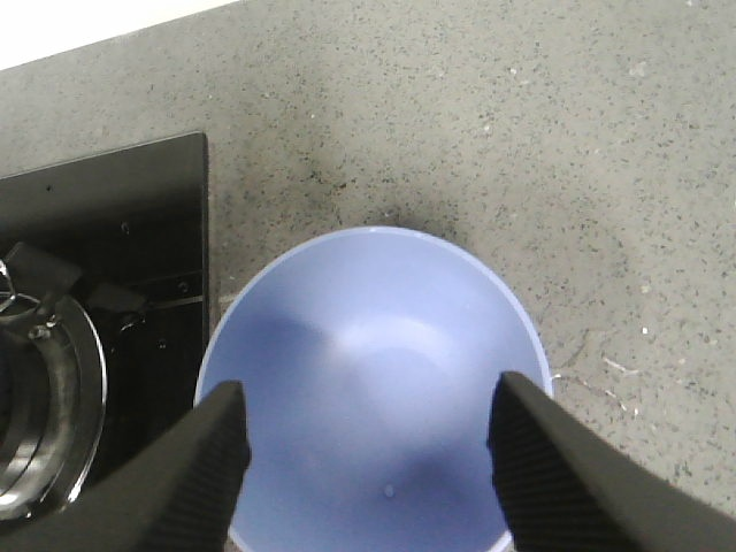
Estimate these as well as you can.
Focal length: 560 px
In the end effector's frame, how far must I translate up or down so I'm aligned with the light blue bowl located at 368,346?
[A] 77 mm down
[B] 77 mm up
A
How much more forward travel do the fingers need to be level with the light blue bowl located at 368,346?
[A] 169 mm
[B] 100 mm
A
